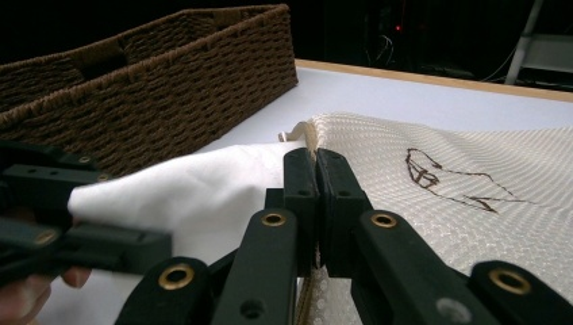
> If I'm looking through this camera, how far away is point (65, 136)?
[A] 39.8 cm
[B] 27.1 cm
[C] 18.4 cm
[B]
> I'm wondering how far point (125, 121) is from point (265, 72).
[A] 20.6 cm
[B] 29.9 cm
[C] 43.5 cm
[A]
> Quick one: depth of point (125, 121)?
[A] 30.2 cm
[B] 20.7 cm
[A]
> How far off is point (65, 136) from point (275, 206)?
[A] 12.7 cm
[B] 59.5 cm
[C] 5.8 cm
[D] 27.4 cm
[D]
> whats closer to the camera point (426, 38) or point (404, 233)
[A] point (426, 38)
[B] point (404, 233)
[B]
> From this vantage point, how far off is point (265, 72)?
[A] 42.9 cm
[B] 62.7 cm
[A]
> What's the difference between how far point (199, 248) is and how far point (275, 206) is from the camera?
[A] 7.0 cm
[B] 13.0 cm
[A]
